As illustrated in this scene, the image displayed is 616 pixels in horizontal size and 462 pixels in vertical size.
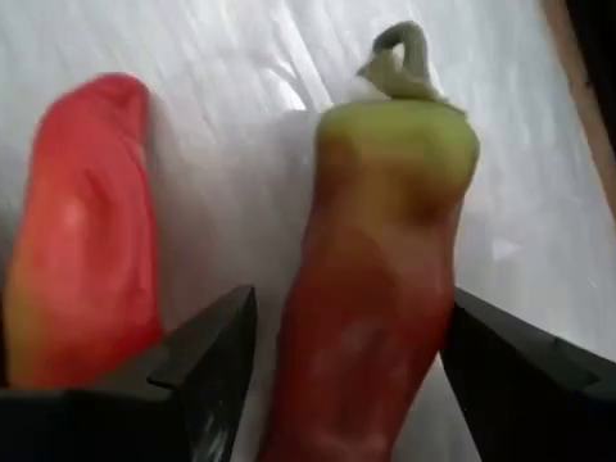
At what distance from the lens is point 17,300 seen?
0.239ft

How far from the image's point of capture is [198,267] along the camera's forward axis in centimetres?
11.5

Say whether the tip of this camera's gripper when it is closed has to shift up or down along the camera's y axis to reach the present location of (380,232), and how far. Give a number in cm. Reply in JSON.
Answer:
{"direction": "up", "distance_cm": 1.9}

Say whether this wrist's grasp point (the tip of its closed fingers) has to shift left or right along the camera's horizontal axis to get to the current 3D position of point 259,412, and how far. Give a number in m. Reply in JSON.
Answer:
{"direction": "left", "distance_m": 0.023}

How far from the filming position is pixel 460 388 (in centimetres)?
9.1

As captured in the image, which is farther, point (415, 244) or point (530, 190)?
point (530, 190)

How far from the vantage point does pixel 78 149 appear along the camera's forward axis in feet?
0.247

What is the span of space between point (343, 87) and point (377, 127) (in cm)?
3.8

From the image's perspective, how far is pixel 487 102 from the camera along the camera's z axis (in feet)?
0.374

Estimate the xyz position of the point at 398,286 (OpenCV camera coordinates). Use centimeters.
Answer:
(1.7, 1.0, 7.9)

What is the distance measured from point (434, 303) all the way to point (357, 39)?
0.235ft

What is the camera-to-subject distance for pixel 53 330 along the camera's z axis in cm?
7.2

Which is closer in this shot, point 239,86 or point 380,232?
point 380,232

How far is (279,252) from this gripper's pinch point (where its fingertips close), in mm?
23

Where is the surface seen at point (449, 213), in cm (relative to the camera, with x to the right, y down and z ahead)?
(2.7, -0.3, 8.2)

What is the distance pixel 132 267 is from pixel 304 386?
0.039m

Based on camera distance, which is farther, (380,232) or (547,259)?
(547,259)

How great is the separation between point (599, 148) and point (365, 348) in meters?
0.092

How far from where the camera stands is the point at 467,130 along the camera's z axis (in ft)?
0.264

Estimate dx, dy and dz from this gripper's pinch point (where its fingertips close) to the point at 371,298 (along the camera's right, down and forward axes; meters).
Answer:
(0.003, -0.006, -0.030)

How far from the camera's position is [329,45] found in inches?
4.32

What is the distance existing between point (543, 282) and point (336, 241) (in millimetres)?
77

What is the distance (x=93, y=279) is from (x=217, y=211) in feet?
0.148

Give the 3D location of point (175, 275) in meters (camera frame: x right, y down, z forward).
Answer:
(-0.036, 0.012, 0.114)

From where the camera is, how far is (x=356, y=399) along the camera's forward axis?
8.1 centimetres
